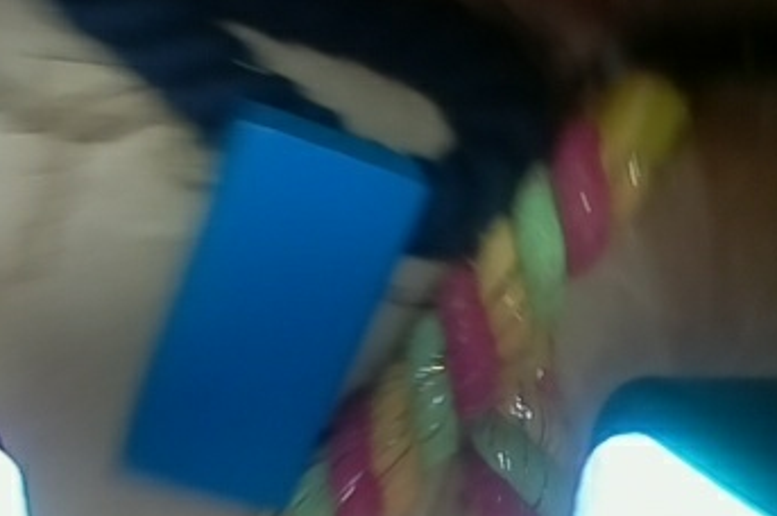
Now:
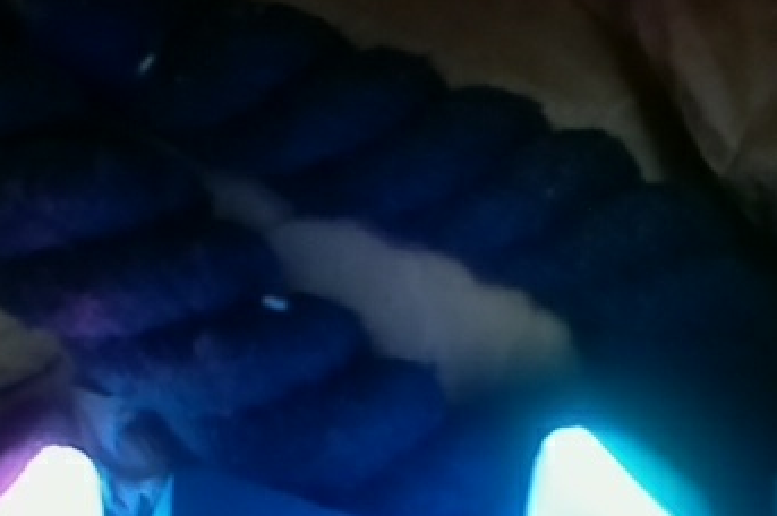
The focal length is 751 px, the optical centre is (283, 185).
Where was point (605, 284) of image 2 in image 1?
[436, 66]
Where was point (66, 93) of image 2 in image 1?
out of view
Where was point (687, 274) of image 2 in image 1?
[482, 60]
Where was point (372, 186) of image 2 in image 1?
[303, 13]
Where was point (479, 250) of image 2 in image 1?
[364, 49]
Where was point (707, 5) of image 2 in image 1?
out of view
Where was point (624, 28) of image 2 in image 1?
out of view
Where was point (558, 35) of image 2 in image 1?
out of view
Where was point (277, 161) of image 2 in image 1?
[253, 1]
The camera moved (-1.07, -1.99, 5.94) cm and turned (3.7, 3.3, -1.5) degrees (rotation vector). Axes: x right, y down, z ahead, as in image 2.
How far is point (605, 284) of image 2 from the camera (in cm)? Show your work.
Match in image 1: (436, 66)
Lens distortion: small
With the camera's turn undone = (436, 66) rotated by (-3.7, -3.3, 1.5) degrees = (393, 120)
Shift in x = 393 - 605 = -212 px
Pixels from centre = 393 - 283 = 110 px
Depth = (focal length · move right - pixels from centre · move ahead) / shift = (751 · (-1.07) - 110 · 5.94) / (-212) = (-803.57 - 653.4) / (-212) = -1456.97 / (-212) = 6.9 cm
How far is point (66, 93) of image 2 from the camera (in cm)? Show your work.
Match in image 1: out of view, so can't triangulate
Depth ≈ 5.4 cm
